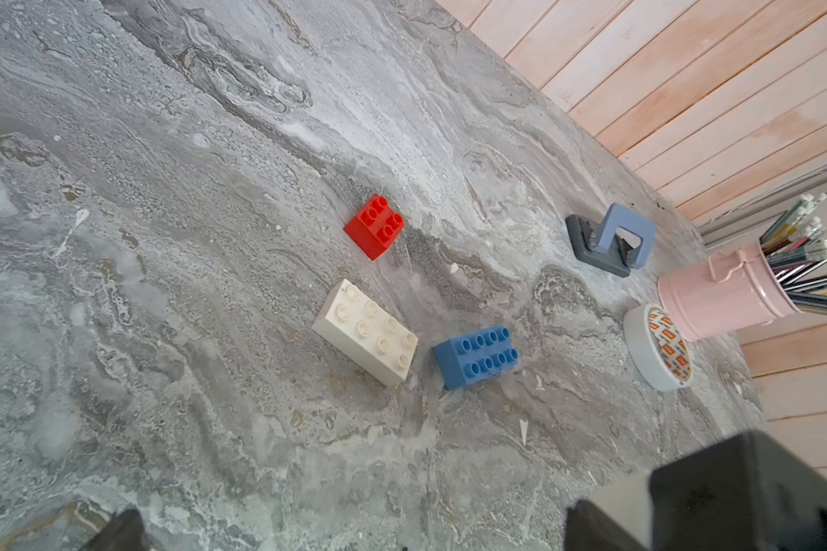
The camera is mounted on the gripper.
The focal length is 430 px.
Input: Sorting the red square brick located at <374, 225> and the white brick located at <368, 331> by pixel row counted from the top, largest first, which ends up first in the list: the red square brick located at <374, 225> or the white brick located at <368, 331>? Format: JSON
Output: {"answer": "the white brick"}
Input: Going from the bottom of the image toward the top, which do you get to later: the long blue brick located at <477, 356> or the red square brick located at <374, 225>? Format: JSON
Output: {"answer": "the red square brick"}
